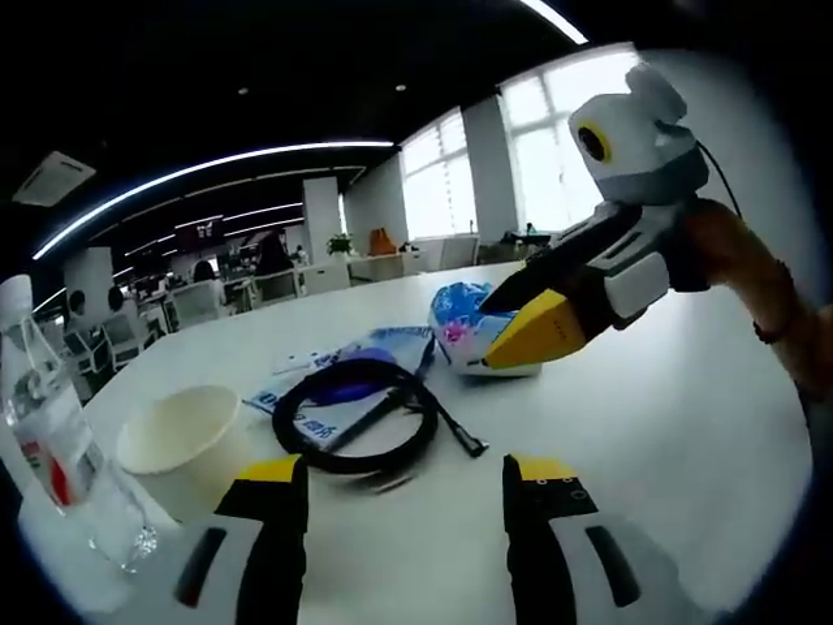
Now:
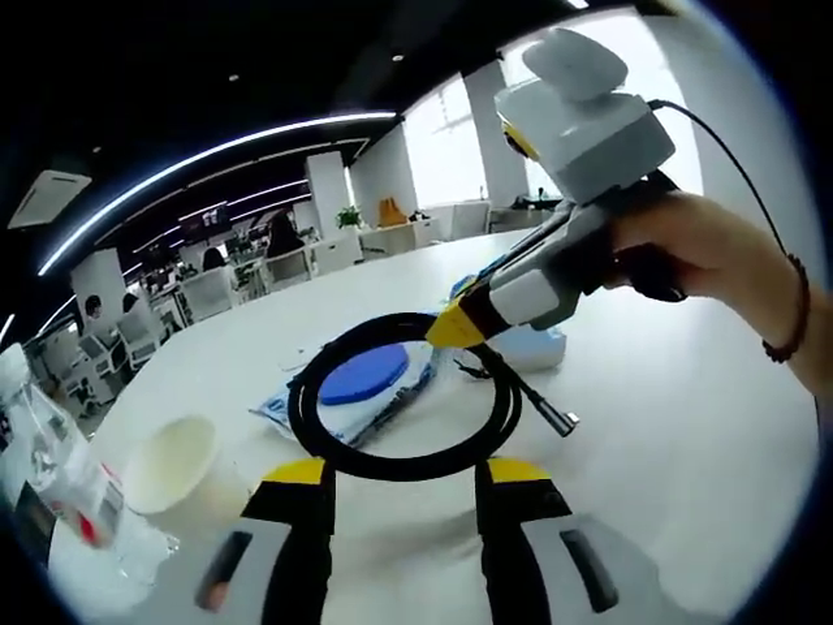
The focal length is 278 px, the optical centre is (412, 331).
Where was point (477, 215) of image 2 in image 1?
[465, 249]
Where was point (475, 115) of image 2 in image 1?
[470, 150]
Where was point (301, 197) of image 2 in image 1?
[294, 220]
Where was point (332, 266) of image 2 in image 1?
[319, 289]
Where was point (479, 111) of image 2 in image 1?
[473, 146]
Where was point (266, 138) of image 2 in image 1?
[266, 156]
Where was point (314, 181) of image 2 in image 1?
[308, 205]
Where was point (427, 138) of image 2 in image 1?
[422, 170]
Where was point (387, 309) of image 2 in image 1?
[377, 325]
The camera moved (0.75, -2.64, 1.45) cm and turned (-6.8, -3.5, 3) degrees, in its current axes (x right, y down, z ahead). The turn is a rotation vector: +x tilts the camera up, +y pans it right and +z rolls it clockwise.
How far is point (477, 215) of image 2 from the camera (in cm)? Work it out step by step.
In image 1: (465, 249)
Lens distortion: too large to triangulate
Depth ≈ 235.8 cm
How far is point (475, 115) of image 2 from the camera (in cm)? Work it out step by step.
In image 1: (470, 150)
Lens distortion: too large to triangulate
Depth ≈ 240.7 cm
